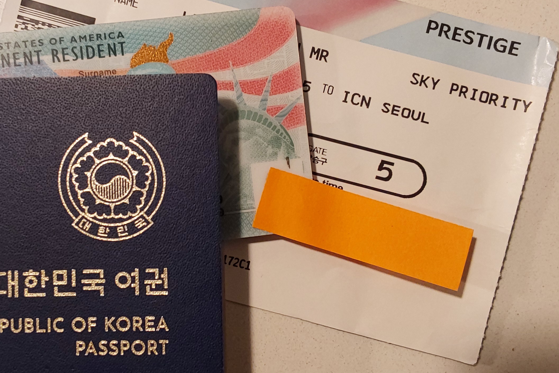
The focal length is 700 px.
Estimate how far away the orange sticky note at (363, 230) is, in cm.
16.8
